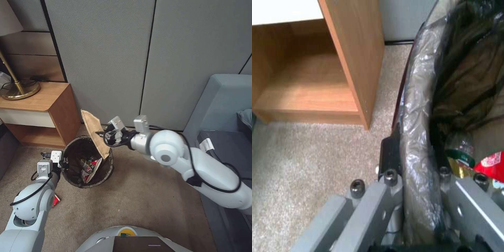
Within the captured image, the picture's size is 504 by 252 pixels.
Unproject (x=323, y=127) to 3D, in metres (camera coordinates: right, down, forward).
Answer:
(-0.184, 0.004, 0.600)

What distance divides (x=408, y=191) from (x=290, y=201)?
512mm

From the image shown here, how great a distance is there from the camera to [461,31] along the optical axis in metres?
0.15

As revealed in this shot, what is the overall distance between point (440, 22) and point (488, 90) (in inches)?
4.89

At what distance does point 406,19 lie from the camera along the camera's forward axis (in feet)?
2.00

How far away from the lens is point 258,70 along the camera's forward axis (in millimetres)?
616

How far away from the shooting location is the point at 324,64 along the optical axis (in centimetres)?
63.4

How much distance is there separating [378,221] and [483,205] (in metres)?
0.05

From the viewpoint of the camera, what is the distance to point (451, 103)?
19.8 centimetres

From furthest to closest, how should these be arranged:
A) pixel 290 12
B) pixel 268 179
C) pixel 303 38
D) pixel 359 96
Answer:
pixel 303 38 > pixel 268 179 > pixel 359 96 > pixel 290 12

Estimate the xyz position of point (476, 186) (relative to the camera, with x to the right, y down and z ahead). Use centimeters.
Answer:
(5.0, 2.3, 8.3)

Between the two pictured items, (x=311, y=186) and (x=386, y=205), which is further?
(x=311, y=186)

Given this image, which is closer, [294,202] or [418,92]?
[418,92]

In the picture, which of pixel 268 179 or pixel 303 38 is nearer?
pixel 268 179

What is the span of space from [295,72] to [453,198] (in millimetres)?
669

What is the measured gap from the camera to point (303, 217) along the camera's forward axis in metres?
0.48

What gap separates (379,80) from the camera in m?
0.63

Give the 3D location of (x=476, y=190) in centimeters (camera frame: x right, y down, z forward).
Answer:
(4.9, 2.4, 8.0)

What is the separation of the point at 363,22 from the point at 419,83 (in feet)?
1.31

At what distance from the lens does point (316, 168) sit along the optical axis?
0.54m

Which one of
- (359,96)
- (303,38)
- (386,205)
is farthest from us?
(303,38)

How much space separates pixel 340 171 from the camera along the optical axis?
20.39 inches
